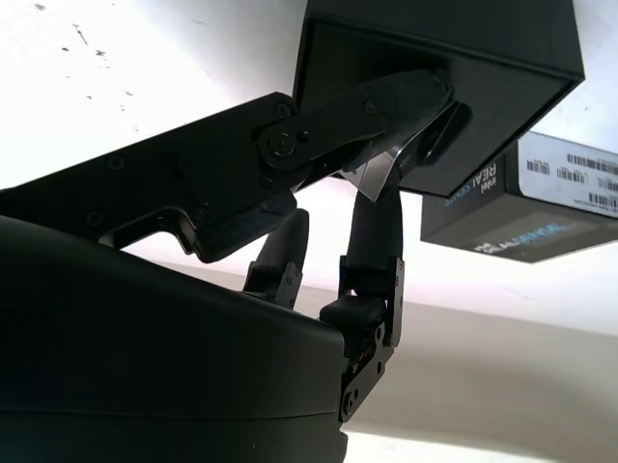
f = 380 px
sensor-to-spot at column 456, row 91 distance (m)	0.134
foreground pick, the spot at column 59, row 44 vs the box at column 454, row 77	box at column 454, row 77
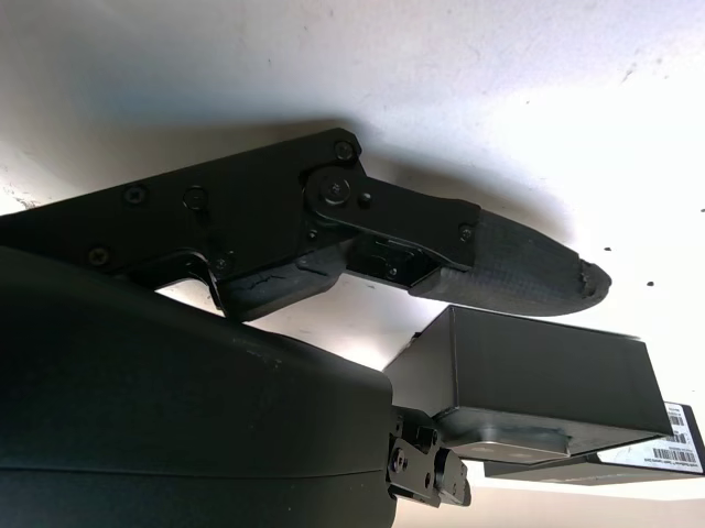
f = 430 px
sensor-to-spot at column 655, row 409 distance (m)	0.154
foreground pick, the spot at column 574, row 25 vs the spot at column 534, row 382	spot at column 574, row 25
